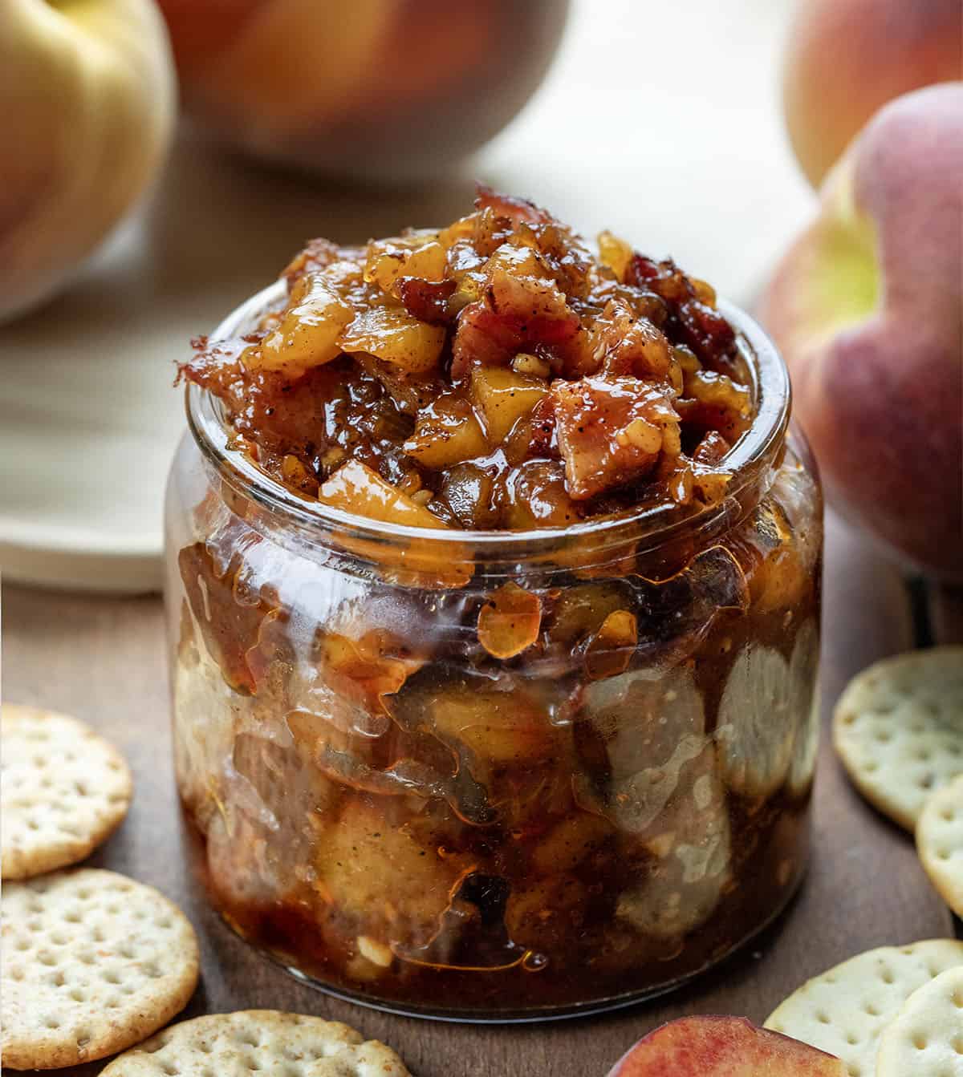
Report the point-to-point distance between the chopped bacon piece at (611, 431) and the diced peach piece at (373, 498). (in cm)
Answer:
3.4
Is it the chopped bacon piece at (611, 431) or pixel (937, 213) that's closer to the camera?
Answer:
chopped bacon piece at (611, 431)
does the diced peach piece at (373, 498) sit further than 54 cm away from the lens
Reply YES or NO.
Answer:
NO
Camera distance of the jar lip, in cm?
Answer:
32.1
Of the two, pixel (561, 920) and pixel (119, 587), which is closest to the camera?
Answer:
pixel (561, 920)
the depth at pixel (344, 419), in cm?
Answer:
34.2
